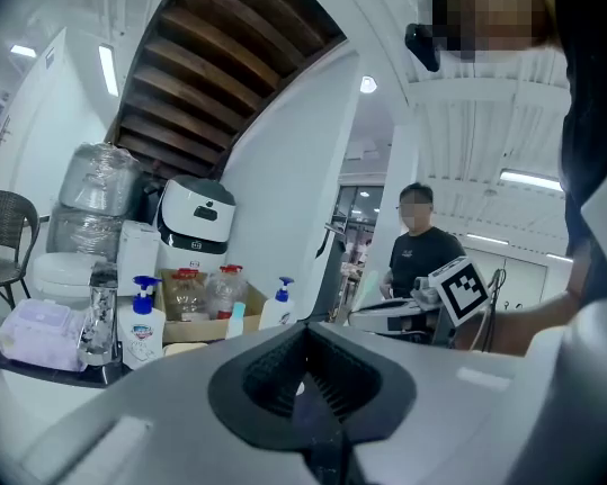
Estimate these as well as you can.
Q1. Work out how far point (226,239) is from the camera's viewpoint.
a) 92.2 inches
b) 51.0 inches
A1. b)

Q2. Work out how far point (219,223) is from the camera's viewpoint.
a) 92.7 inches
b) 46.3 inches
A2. b)

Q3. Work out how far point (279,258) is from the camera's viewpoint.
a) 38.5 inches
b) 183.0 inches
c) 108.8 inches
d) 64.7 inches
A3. a)

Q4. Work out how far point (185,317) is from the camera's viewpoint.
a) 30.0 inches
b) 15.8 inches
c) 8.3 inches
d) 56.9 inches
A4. a)

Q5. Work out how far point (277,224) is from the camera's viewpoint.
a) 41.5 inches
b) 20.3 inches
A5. a)

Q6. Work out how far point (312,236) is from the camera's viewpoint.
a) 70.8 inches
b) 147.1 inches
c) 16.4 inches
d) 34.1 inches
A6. d)

